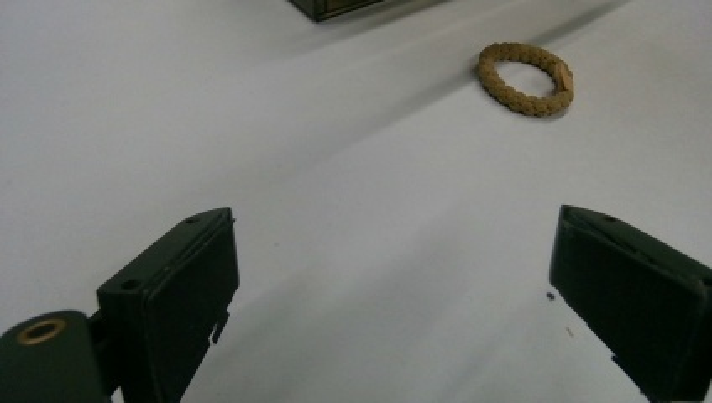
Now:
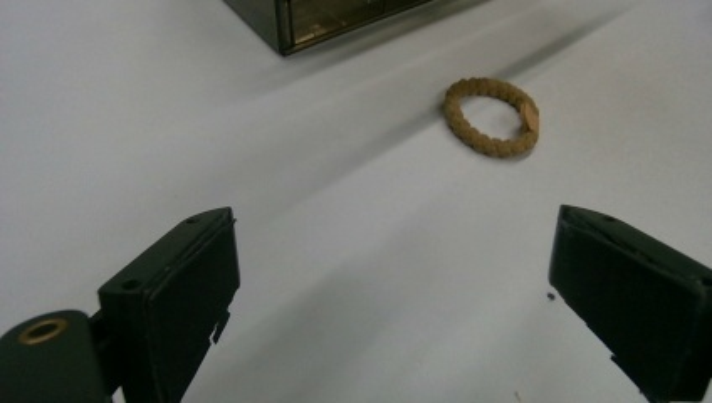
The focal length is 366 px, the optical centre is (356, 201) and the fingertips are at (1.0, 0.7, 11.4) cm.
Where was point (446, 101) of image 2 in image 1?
[480, 63]
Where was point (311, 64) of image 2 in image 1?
[345, 29]
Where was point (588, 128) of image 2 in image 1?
[621, 91]
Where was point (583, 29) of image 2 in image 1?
[608, 5]
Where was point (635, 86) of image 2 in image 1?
[665, 56]
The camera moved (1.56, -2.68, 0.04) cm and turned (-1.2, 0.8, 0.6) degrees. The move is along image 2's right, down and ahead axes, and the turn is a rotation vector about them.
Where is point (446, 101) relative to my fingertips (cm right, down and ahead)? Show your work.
Match in image 1: (480, 63)
Lens distortion: small
Without the rotation = (480, 63) rotated by (1.2, -0.8, -0.6) degrees = (474, 54)
Disparity in y = 54 - 101 = -47 px
Pixels from centre = 54 - 201 = -147 px
Depth = (focal length · move down - pixels from centre · move ahead) / disparity = (366 · (-2.68) - (-147) · 0.04) / (-47) = (-980.88 - (-5.88)) / (-47) = -975 / (-47) = 20.7 cm
Right of the camera = (x - centre x) · depth / focal length = (446 - 356) · 20.7 / 366 = 5.1 cm
Down from the camera = (y - centre y) · depth / focal length = (101 - 201) · 20.7 / 366 = -5.7 cm
Offset = (right, down, depth) - fingertips = (5.1, -5.7, 20.7) - (1.0, 0.7, 11.4) = (4.1, -6.4, 9.3) cm
If I closed now, would that point be between the fingertips? no
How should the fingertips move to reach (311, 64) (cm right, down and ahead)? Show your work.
Match in image 1: (345, 29)
Lens distortion: small
Without the rotation = (345, 29) rotated by (1.2, -0.8, -0.6) degrees = (338, 20)
Disparity in y = 20 - 64 = -44 px
Pixels from centre = 20 - 201 = -181 px
Depth = (focal length · move down - pixels from centre · move ahead) / disparity = (366 · (-2.68) - (-181) · 0.04) / (-44) = (-980.88 - (-7.24)) / (-44) = -973.64 / (-44) = 22.1 cm
Right of the camera = (x - centre x) · depth / focal length = (311 - 356) · 22.1 / 366 = -2.7 cm
Down from the camera = (y - centre y) · depth / focal length = (64 - 201) · 22.1 / 366 = -8.3 cm
Offset = (right, down, depth) - fingertips = (-2.7, -8.3, 22.1) - (1.0, 0.7, 11.4) = (-3.7, -9.0, 10.7) cm
If I closed now, would that point be between the fingertips? no
